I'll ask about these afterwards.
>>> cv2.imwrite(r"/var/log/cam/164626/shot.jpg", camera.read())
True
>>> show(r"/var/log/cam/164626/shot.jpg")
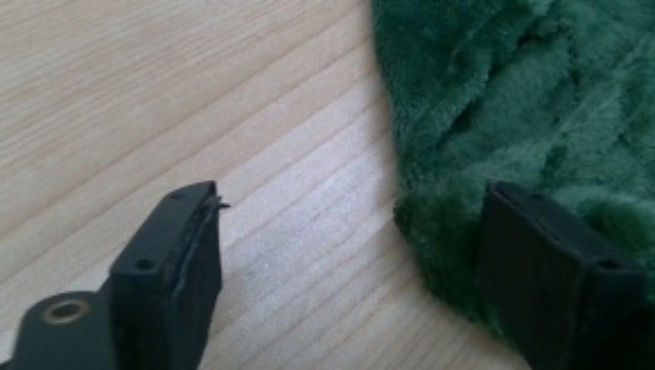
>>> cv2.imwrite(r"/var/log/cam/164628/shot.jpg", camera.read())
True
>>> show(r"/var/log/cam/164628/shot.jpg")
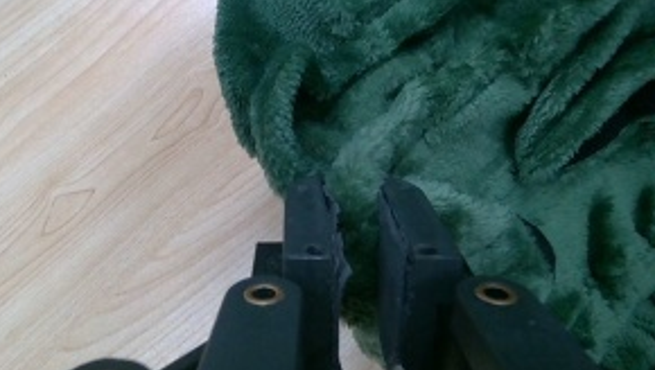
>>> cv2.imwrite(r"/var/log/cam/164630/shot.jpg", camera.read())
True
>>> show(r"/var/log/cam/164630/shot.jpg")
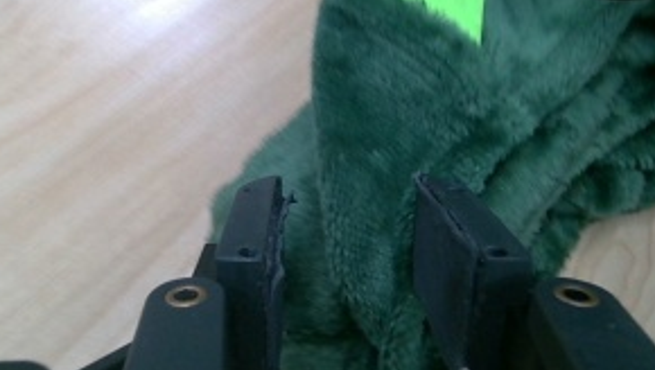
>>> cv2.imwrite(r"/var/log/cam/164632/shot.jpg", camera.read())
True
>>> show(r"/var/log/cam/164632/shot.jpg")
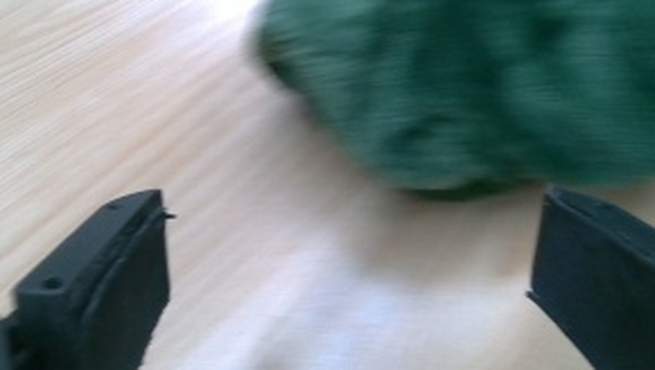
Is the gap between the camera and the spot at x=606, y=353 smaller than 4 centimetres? no
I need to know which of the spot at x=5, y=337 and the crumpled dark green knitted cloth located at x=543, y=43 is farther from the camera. the crumpled dark green knitted cloth located at x=543, y=43
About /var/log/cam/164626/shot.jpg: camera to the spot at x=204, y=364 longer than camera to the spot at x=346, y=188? no
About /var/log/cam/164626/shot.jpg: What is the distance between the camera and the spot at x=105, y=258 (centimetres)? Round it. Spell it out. twelve centimetres
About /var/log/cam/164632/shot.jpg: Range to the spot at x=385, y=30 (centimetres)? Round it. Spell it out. fourteen centimetres
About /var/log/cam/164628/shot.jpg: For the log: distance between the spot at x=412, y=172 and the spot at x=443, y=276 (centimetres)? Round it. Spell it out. four centimetres
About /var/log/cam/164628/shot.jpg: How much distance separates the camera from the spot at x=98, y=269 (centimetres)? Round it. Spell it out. twenty-two centimetres
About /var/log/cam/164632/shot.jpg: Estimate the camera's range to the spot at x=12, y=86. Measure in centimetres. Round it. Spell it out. twenty-one centimetres
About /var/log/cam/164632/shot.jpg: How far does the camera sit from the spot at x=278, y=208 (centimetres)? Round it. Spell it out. seventeen centimetres
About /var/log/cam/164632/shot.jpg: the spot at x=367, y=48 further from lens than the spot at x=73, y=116 no
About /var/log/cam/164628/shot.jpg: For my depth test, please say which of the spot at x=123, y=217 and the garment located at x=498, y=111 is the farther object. the spot at x=123, y=217
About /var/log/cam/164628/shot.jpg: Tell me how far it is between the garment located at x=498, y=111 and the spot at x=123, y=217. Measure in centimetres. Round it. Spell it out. eighteen centimetres
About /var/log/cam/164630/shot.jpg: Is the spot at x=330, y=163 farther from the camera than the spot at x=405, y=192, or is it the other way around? the spot at x=330, y=163
